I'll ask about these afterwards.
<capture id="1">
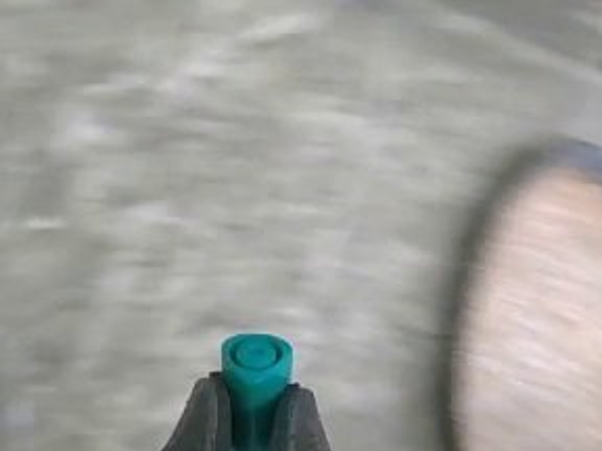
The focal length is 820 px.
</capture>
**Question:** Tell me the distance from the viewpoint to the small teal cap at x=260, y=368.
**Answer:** 0.136 m

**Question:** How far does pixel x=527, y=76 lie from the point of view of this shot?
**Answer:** 0.527 m

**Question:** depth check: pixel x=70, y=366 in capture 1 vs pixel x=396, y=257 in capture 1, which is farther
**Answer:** Pixel x=396, y=257 in capture 1

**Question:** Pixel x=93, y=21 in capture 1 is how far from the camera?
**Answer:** 0.313 m

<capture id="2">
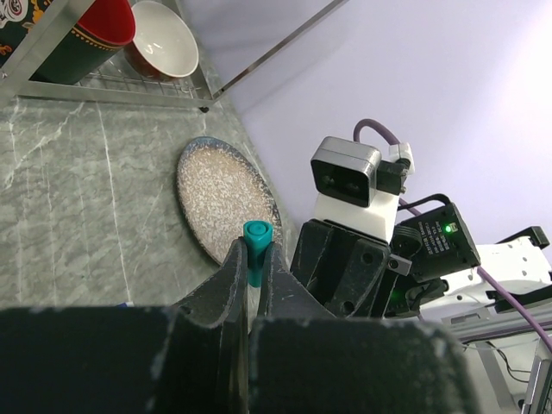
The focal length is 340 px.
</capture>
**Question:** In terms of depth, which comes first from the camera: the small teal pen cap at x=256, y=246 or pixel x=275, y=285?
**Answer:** Pixel x=275, y=285

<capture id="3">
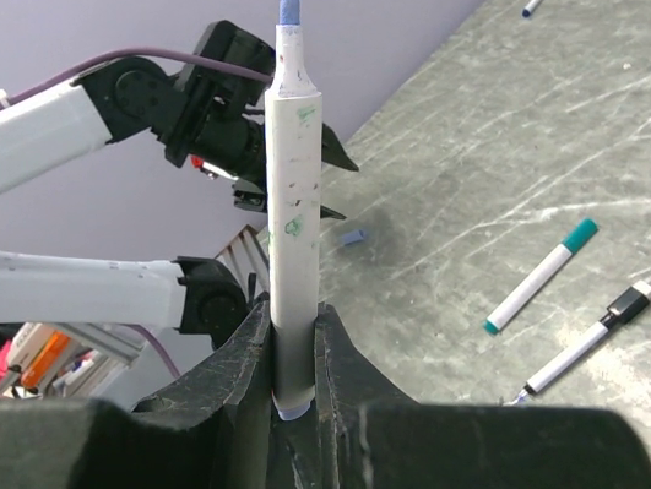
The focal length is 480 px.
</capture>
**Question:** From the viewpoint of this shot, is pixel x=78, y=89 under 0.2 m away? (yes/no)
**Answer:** No

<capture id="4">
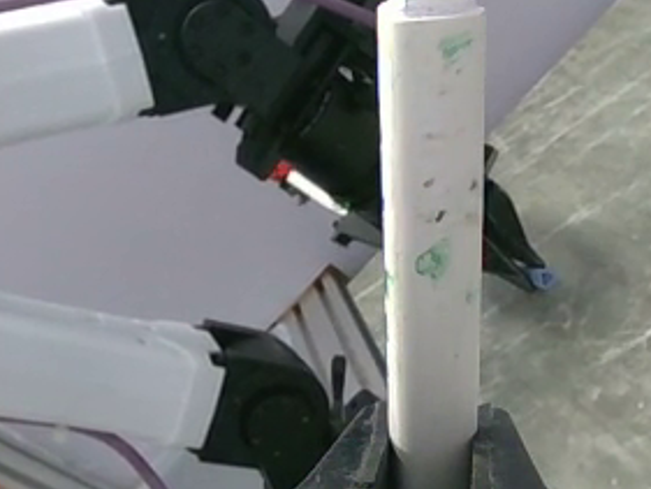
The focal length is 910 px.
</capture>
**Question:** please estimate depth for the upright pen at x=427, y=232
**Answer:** 0.113 m

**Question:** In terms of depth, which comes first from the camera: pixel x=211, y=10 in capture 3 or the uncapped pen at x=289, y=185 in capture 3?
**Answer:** The uncapped pen at x=289, y=185 in capture 3

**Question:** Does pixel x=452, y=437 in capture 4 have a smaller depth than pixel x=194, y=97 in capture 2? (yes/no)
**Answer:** Yes

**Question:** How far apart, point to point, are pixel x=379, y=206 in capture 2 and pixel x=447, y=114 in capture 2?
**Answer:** 0.556 m

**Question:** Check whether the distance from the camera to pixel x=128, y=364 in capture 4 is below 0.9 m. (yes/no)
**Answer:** Yes

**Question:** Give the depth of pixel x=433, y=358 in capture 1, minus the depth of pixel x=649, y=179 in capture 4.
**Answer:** -0.104 m

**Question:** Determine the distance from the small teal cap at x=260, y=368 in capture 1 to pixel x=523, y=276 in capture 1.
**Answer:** 0.407 m

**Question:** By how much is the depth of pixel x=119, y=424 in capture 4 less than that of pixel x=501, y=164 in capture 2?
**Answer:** 0.189 m

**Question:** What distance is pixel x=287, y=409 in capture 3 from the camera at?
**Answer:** 0.131 m

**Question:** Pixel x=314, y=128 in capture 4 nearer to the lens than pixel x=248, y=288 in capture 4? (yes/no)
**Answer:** Yes

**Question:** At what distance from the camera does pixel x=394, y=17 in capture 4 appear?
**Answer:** 0.105 m

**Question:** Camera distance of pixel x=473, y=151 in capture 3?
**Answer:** 0.556 m

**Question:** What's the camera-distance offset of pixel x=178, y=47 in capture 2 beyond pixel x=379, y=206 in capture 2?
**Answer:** 0.306 m

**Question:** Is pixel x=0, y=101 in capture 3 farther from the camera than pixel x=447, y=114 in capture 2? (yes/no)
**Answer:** No

